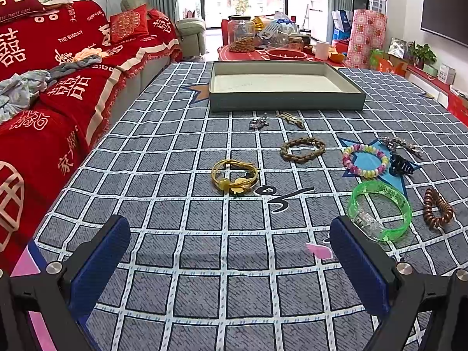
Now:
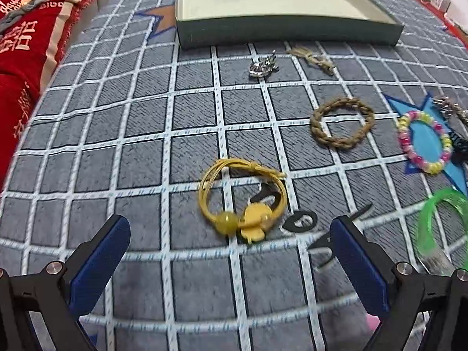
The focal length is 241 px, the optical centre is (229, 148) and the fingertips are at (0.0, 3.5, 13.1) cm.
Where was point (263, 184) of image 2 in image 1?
[247, 173]
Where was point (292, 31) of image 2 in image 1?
[283, 103]
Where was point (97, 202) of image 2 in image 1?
[151, 176]
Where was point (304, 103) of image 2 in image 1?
[279, 141]
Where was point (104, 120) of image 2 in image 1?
[160, 141]
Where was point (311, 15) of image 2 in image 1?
[296, 92]
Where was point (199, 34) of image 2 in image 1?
[223, 102]
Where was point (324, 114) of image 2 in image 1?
[290, 145]
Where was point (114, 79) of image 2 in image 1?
[167, 122]
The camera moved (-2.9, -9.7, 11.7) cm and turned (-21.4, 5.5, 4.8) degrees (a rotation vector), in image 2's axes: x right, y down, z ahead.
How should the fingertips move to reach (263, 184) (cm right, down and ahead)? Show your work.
Same point in image 1: (247, 173)
Lens distortion: small
With the camera's turn undone = (247, 173) rotated by (21.4, -5.5, -4.8) degrees = (222, 81)
Parallax in y = 81 - 184 = -103 px
Pixels from centre = 81 - 148 = -67 px
Depth = (focal length × move down - pixels from centre × move ahead) / parallax = (241 × (-9.7) - (-67) × 11.7) / (-103) = (-2337.7 - (-783.9)) / (-103) = -1553.8 / (-103) = 15.1 cm
Right of the camera = (x - centre x) × depth / focal length = (263 - 229) × 15.1 / 241 = 2.1 cm
Down from the camera = (y - centre y) × depth / focal length = (184 - 148) × 15.1 / 241 = 2.3 cm
From the fingertips = (right, down, depth) - fingertips = (2.1, 2.3, 15.1) - (0.0, 3.5, 13.1) = (2.1, -1.2, 2.0) cm
Between the fingers? no
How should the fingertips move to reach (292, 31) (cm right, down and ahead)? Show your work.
Same point in image 1: (283, 103)
Lens distortion: too large to triangulate
Depth by eye ≈ 23.3 cm
Right of the camera ≈ 6.8 cm
Down from the camera ≈ -12.7 cm
From the fingertips = (right, down, depth) - fingertips = (6.8, -12.7, 23.3) - (0.0, 3.5, 13.1) = (6.8, -16.2, 10.2) cm
Between the fingers? no
